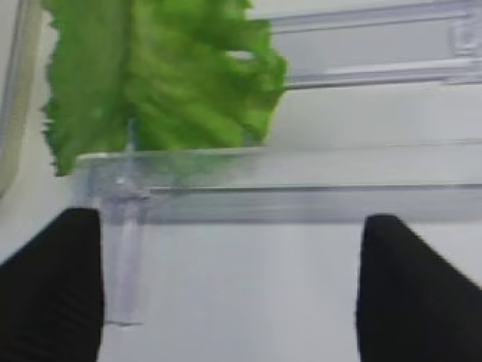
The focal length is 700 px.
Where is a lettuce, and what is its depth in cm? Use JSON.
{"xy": [161, 63], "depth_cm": 26.5}
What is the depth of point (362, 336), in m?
0.118
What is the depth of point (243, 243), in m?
0.286
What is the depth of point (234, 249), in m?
0.287
